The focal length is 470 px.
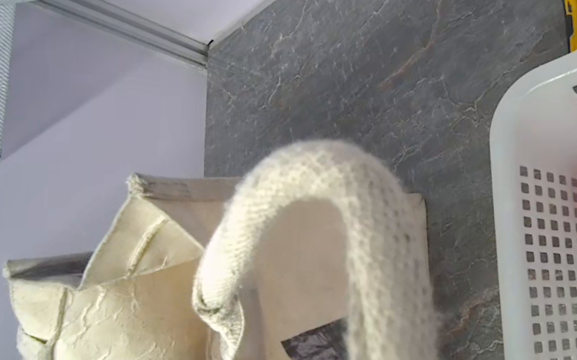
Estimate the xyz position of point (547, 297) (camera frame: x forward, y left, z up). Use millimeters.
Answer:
(264, -163, -69)

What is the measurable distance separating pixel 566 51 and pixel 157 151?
68.3 centimetres

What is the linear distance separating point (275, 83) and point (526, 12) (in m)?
0.381

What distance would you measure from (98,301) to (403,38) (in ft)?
1.240

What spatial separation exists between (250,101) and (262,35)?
0.093 meters

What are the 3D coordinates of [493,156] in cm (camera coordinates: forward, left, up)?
(28.2, -13.1, 1.5)

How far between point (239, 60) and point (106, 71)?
219 mm

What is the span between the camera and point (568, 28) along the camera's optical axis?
0.349 m

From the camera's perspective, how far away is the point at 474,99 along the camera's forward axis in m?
0.426

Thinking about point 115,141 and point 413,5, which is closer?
point 413,5

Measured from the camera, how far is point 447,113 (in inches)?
17.63

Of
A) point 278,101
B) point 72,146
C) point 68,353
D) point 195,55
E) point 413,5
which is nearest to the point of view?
point 68,353

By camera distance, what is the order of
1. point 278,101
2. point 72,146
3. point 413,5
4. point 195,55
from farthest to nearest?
point 195,55, point 72,146, point 278,101, point 413,5

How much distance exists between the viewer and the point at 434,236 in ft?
1.431

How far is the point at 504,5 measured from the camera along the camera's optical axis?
16.40 inches

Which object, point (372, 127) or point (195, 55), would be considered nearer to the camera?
point (372, 127)

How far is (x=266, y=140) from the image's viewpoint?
703 millimetres

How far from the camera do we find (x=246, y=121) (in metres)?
0.756

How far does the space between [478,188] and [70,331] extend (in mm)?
336

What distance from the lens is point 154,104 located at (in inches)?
35.17

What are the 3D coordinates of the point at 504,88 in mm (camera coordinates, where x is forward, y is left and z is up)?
(401, -196, 78)

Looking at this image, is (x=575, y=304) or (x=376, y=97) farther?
(x=376, y=97)

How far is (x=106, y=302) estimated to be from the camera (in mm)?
348
